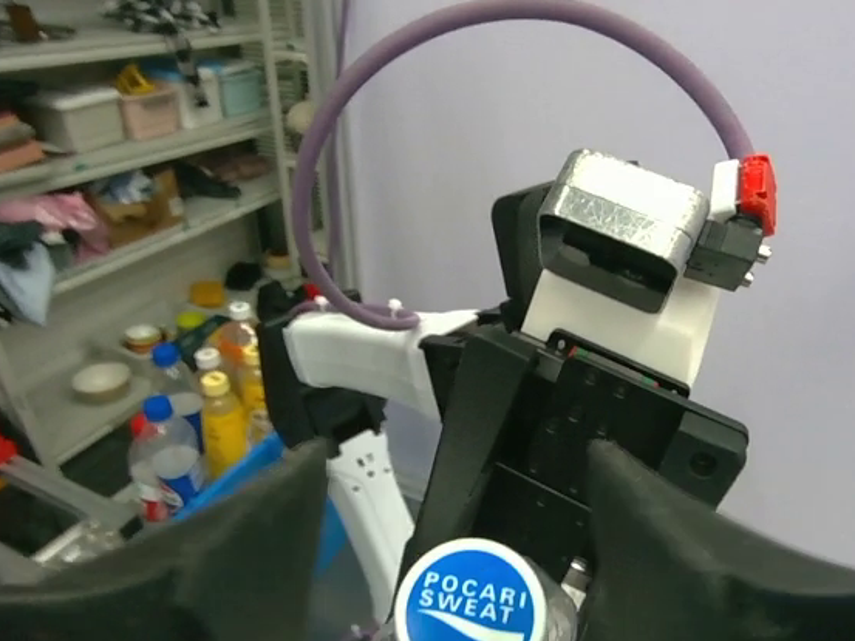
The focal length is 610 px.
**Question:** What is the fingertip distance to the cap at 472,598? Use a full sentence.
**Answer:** Distance from the claw tips to the cap at 472,598 is estimated at 0.041 metres.

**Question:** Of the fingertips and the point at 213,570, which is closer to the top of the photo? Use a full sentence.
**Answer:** The fingertips are closer to the top edge than the point at 213,570.

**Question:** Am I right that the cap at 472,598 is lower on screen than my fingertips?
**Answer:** Yes.

